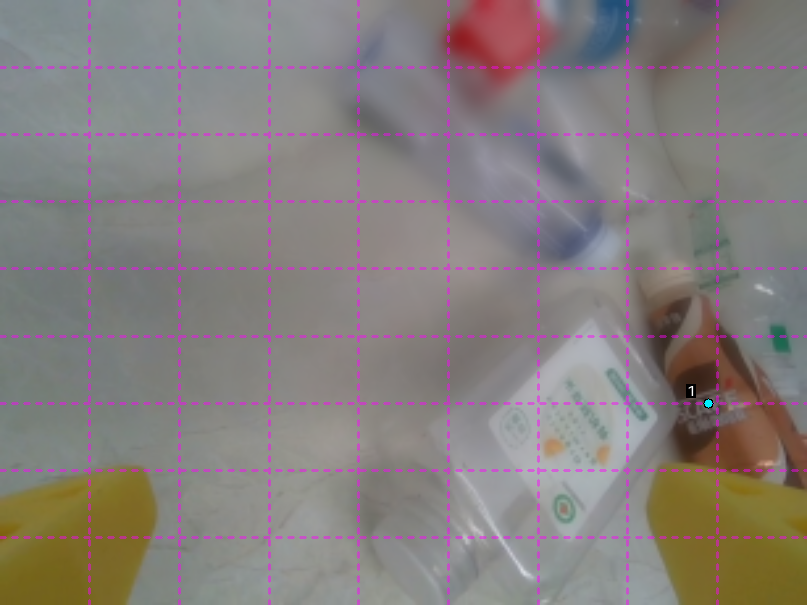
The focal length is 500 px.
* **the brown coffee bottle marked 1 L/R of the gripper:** Right
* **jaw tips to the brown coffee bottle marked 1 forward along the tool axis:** 169 mm
